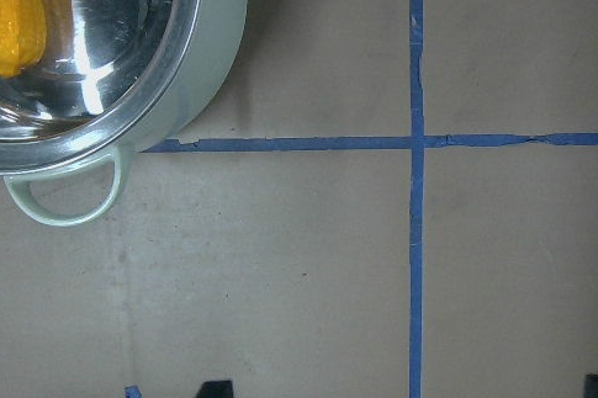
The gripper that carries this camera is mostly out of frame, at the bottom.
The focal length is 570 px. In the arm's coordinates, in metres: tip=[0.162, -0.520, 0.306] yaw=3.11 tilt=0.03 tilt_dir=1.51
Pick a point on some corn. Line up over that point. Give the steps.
Corn: pixel (5, 12)
Spot straight below the gripper: (379, 211)
Error right in the picture ≈ -0.236 m
Error up in the picture ≈ 0.147 m
Picture right, in the arm's axes = (cos(yaw), sin(yaw)) = (cos(3.11), sin(3.11)) = (-1.000, 0.032)
Picture up, in the arm's axes = (-sin(yaw), cos(yaw)) = (-0.032, -1.000)
Move = error right · picture right + error up · picture up = -0.236 · (-1.000, 0.032) + 0.147 · (-0.032, -1.000) = (0.231, -0.155) m
Target = tip + move = (0.162, -0.520) + (0.231, -0.155) = (0.393, -0.675) m
Length of the move = √(0.231² + (-0.155)²) = 0.278 m
Already lined up (within 0.02 m)? 0.278 ≥ 0.02, so no
